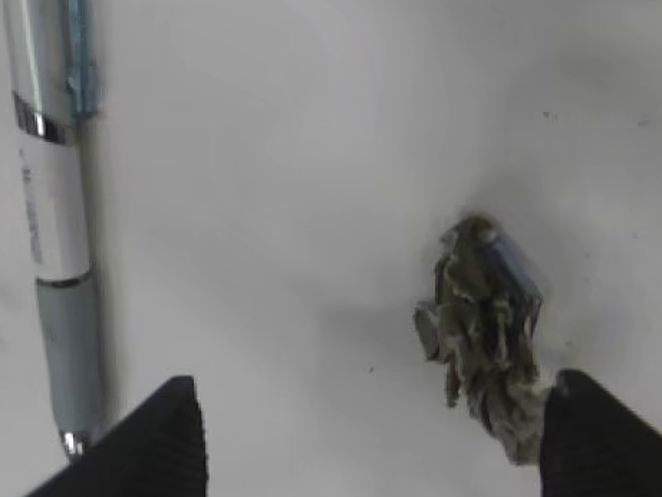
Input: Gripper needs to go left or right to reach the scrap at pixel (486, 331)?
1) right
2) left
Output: 1
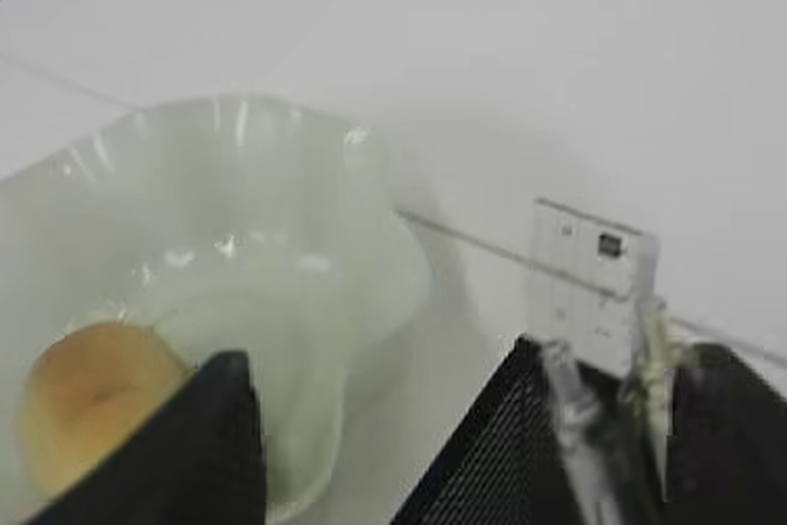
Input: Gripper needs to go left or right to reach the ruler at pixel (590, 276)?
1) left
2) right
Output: 2
